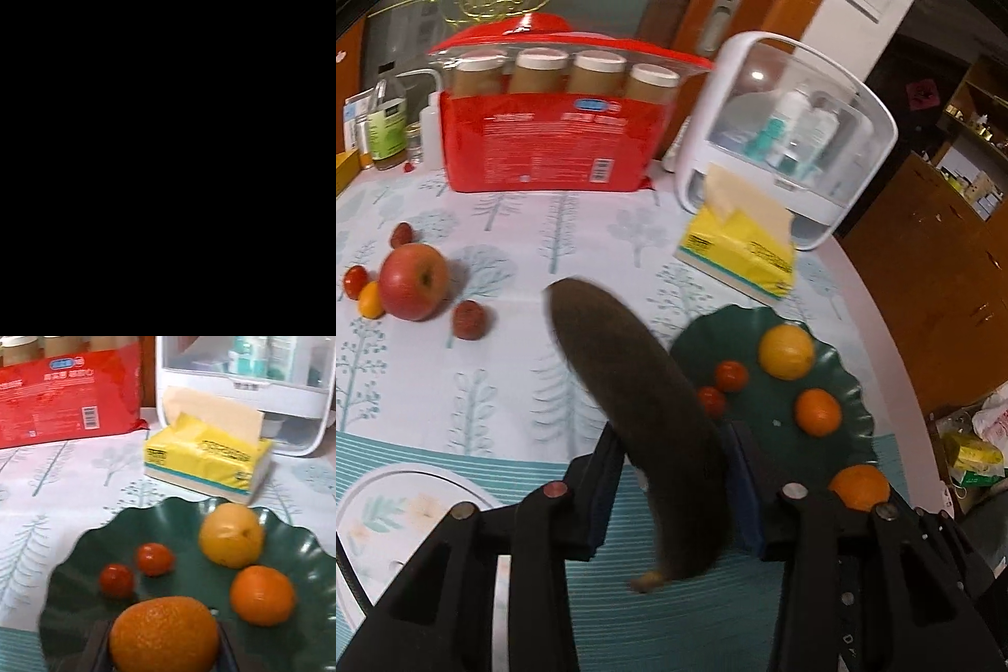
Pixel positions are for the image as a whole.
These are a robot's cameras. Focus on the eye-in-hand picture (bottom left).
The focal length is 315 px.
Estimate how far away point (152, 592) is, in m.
0.25
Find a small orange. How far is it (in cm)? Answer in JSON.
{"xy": [262, 595], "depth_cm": 20.4}
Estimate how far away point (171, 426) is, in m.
0.36
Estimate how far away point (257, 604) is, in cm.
20.3
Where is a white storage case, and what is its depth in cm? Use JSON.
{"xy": [248, 353], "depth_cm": 35.7}
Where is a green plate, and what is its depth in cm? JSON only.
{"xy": [317, 656], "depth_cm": 19.6}
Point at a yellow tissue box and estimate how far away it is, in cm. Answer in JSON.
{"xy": [204, 461], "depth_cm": 33.2}
